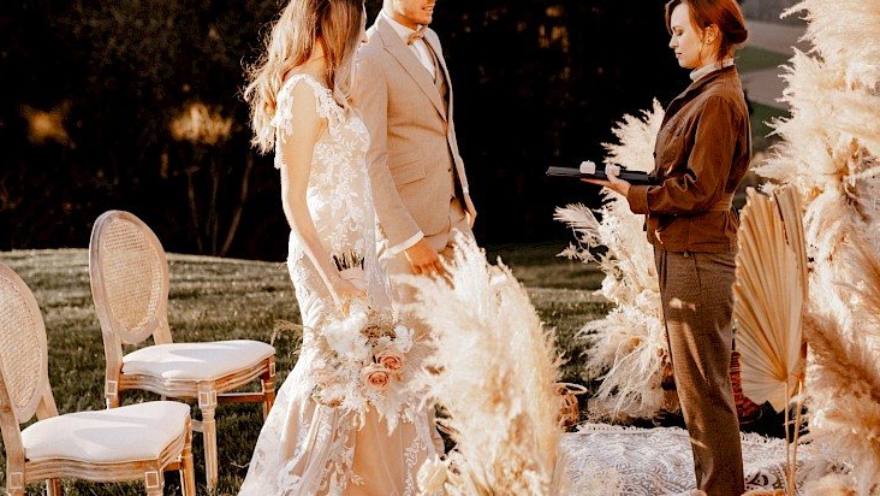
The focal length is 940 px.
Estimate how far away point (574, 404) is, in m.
4.15
